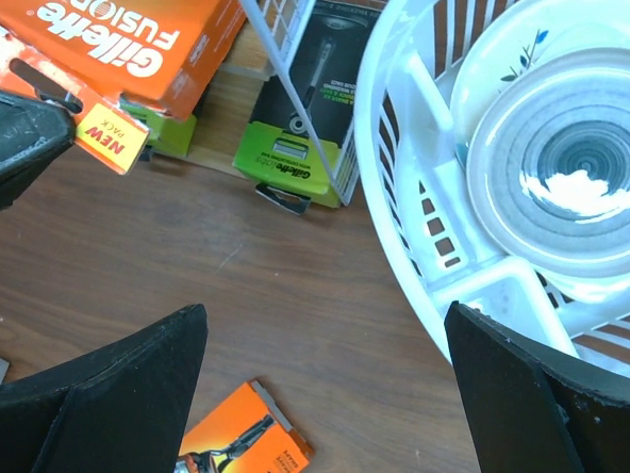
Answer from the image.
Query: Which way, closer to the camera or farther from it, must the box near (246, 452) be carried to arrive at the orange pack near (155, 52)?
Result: closer
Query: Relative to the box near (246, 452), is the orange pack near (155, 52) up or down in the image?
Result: up
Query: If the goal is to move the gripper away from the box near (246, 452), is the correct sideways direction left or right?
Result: right
